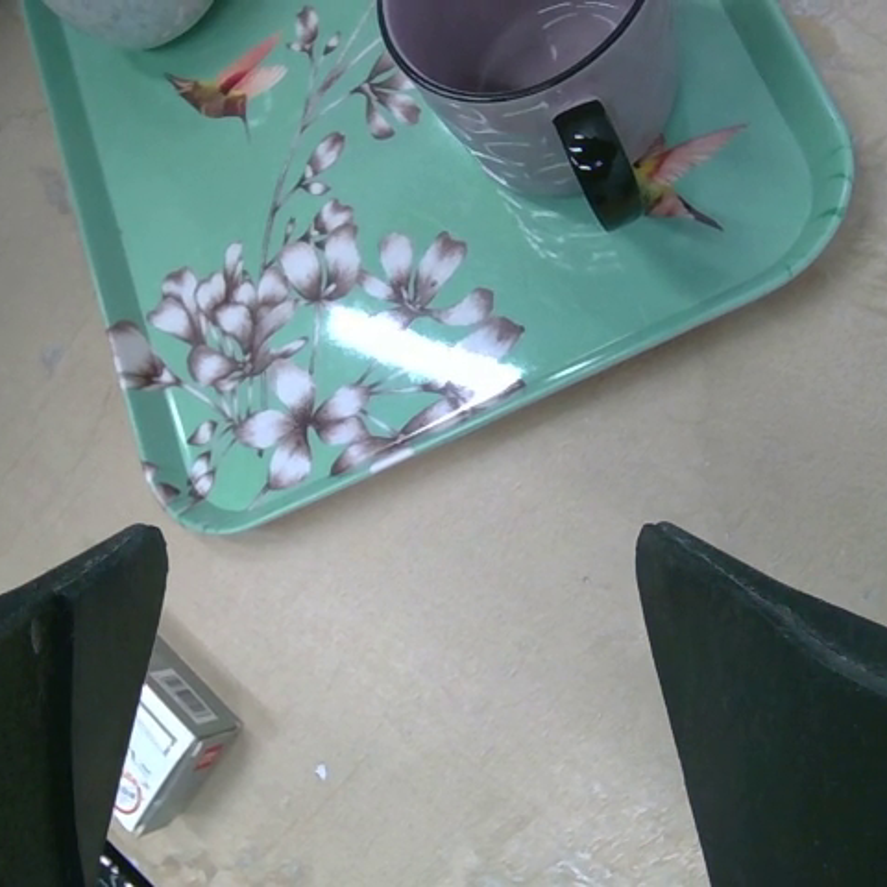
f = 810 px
Is the small box at x=183, y=729 past the 0.3 metres mark from the gripper's fingertips when measured in a straight line?
no
Would the tray at x=444, y=294 need to travel left to come in line with the gripper, which stays still?
yes
If the gripper heads right from where it is now, is it moving toward the mug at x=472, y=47?
yes
To head to the small box at x=183, y=729, should the tray at x=444, y=294 move down or up in the image?
down
Does the mug need to move down or up in the image so that it reaches the small box at x=183, y=729?
down
